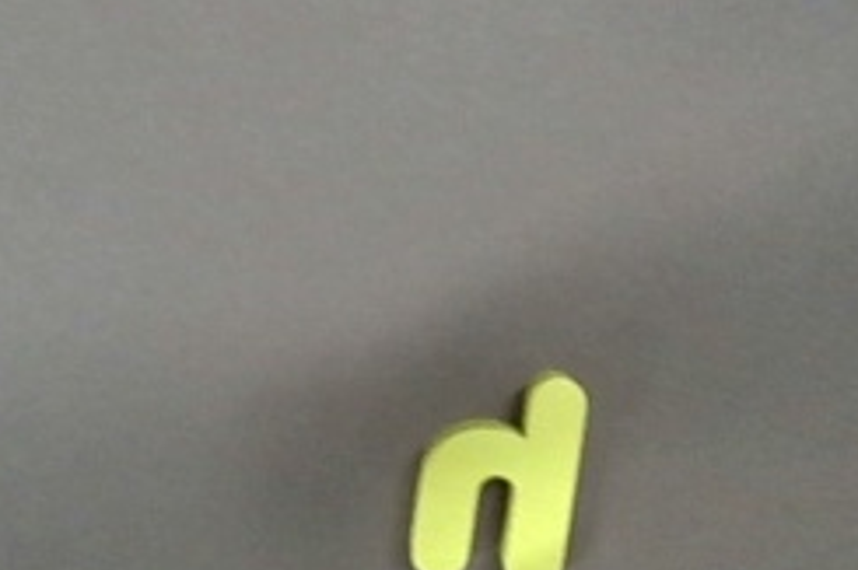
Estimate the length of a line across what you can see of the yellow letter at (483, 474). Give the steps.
Actual span: about 2.3 cm
Opposite edges: (423, 465), (575, 488)
Span in pixels = sqrt((575 - 423)^2 + (488 - 465)^2) = 154 px
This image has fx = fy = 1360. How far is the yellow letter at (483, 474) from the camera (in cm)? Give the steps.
Distance from the camera = focal length * actual span / span in pixels = 1360 * 2.3 / 154 = 20.3 cm
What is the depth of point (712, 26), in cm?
21.2
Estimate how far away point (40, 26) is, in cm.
21.0
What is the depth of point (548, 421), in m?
0.207
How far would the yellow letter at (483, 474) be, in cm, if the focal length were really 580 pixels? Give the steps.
Distance from the camera = focal length * actual span / span in pixels = 580 * 2.3 / 154 = 8.7 cm
